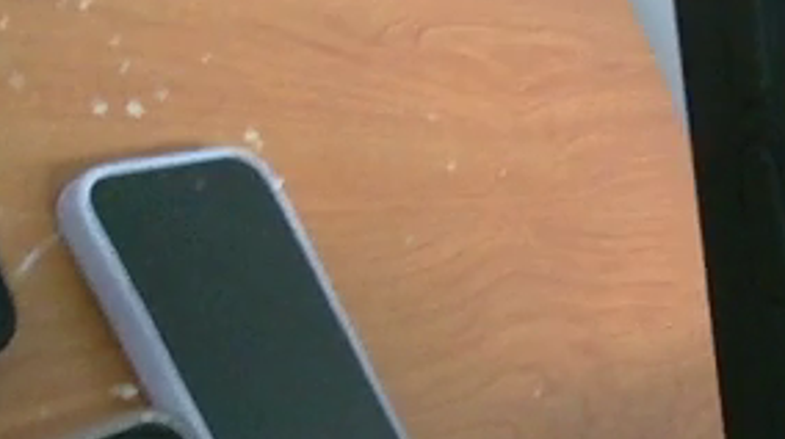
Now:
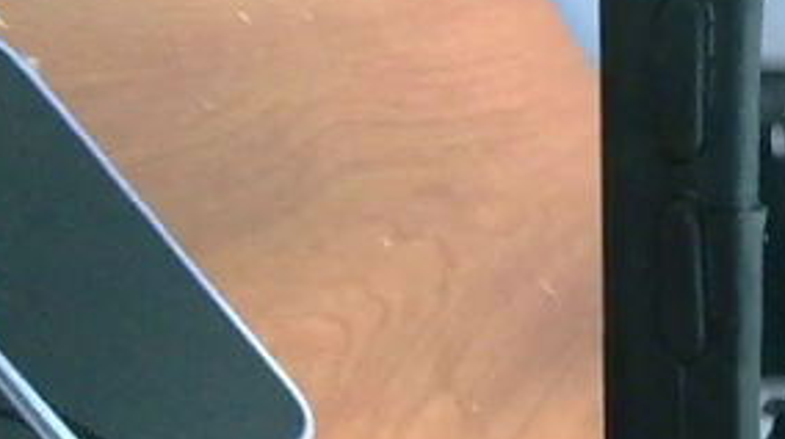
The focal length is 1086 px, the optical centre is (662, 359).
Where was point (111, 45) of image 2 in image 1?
[341, 177]
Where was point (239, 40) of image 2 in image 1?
[444, 186]
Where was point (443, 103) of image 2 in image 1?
[604, 268]
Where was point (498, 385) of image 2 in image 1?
out of view
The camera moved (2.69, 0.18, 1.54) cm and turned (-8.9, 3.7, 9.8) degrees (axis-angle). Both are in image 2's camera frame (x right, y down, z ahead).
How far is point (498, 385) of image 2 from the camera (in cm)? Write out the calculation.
Match in image 1: out of view, so can't triangulate
Estimated depth ≈ 46.3 cm
